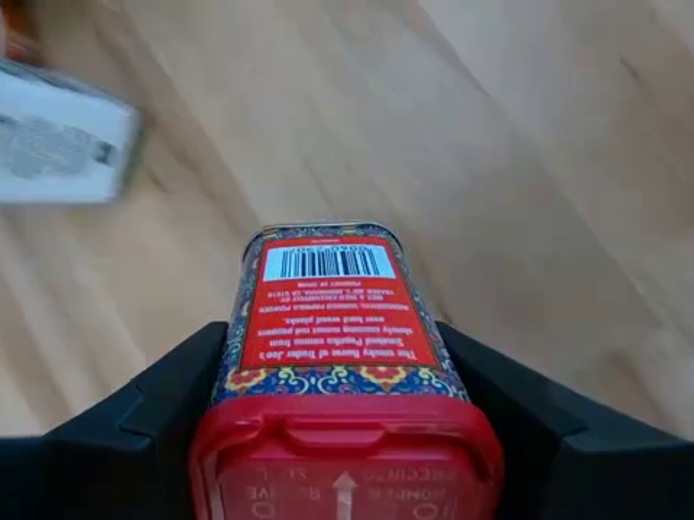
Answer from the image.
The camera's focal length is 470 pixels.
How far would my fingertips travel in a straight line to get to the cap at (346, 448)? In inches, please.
Distance is 2.0 in.
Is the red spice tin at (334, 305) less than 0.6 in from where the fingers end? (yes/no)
No
